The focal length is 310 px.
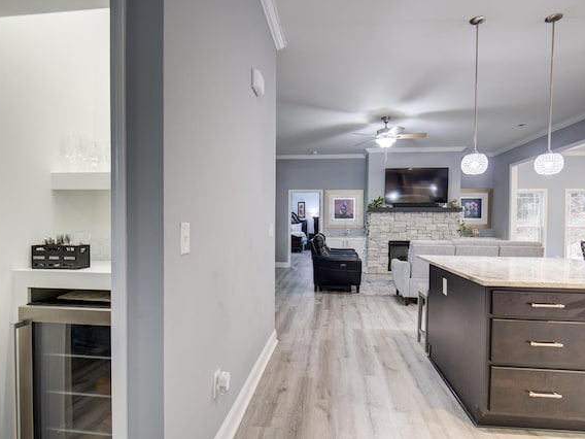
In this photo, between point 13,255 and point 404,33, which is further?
point 404,33

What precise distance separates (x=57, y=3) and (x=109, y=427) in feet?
5.83

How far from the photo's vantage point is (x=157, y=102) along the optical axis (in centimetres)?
103

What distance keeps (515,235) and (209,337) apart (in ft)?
24.7

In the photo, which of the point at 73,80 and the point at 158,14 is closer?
the point at 158,14

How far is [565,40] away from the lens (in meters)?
2.82

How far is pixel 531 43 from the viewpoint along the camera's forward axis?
9.46 feet

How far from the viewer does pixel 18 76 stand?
4.85 feet

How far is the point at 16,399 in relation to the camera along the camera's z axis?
4.59 ft

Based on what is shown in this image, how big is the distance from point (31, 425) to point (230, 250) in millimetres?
1153

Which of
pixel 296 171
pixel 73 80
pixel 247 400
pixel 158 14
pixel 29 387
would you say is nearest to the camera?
pixel 158 14

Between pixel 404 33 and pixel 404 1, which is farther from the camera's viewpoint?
pixel 404 33

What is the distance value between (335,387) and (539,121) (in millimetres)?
5623

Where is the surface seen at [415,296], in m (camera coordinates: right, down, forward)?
(1.73, 1.08, 4.35)

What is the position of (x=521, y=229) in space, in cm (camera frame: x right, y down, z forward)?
(575, 25, 771)

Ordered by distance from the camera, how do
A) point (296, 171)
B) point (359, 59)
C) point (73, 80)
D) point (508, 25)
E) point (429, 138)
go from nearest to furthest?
point (73, 80) < point (508, 25) < point (359, 59) < point (429, 138) < point (296, 171)

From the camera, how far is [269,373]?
2441 mm

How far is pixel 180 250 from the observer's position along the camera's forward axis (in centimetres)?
115

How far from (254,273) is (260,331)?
0.52 m

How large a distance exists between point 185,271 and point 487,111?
207 inches

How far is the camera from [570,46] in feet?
9.57

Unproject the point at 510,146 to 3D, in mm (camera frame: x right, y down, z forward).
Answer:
(4863, -1619, 6859)

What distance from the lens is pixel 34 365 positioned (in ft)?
4.64
